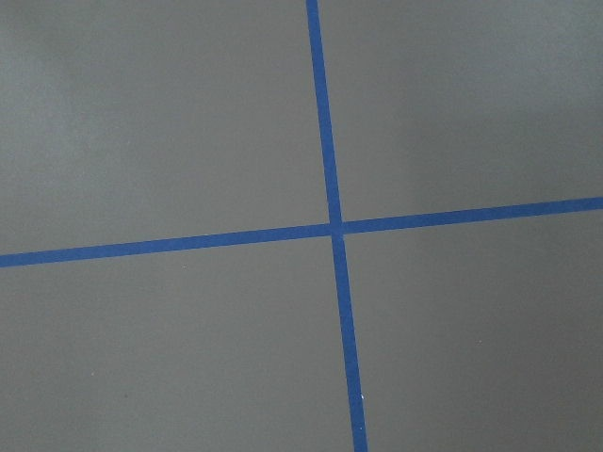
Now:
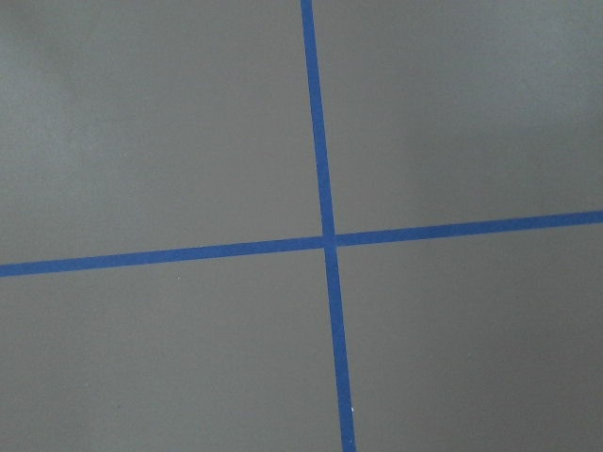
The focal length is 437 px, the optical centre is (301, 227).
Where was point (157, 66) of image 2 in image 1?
[160, 52]
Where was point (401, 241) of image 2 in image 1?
[409, 228]
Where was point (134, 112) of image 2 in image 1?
[136, 100]
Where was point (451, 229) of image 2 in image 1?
[460, 215]
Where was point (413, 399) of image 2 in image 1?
[422, 387]
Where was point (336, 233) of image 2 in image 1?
[343, 220]
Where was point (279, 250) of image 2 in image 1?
[285, 239]
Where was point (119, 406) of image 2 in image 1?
[125, 396]
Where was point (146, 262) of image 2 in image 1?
[151, 251]
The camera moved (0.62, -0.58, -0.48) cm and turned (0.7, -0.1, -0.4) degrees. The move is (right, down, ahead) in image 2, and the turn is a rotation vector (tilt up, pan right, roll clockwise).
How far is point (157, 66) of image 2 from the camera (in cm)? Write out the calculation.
In image 1: (160, 52)
Lens distortion: small
With the camera's turn undone = (160, 52) rotated by (-0.7, 0.1, 0.4) degrees = (163, 57)
Parallax in y = 57 - 66 = -9 px, too small to triangulate
Depth by eye ≈ 39.3 cm
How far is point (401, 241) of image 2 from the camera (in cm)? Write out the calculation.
In image 1: (409, 228)
Lens distortion: small
With the camera's turn undone = (409, 228) rotated by (-0.7, 0.1, 0.4) degrees = (410, 234)
Parallax in x = 410 - 401 = 9 px, too small to triangulate
Depth by eye ≈ 35.9 cm
